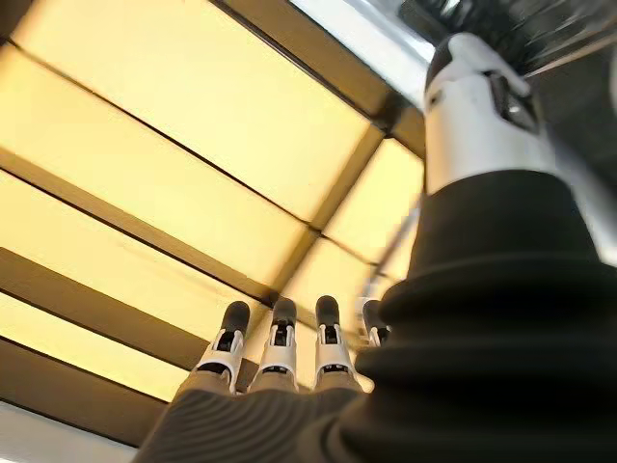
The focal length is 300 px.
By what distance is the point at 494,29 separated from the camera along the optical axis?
16.13 inches

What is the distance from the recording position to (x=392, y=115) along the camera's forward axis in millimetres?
557

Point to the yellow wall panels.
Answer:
(146, 126)

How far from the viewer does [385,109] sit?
0.55 meters

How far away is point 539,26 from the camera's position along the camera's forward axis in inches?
16.24
